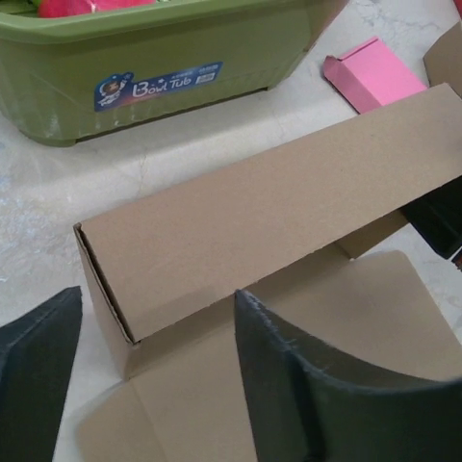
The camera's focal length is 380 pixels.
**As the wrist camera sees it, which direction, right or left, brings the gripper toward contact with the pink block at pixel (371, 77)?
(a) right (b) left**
a

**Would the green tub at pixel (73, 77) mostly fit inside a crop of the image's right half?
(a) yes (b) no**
b

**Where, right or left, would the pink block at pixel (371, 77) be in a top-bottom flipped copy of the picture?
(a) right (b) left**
a

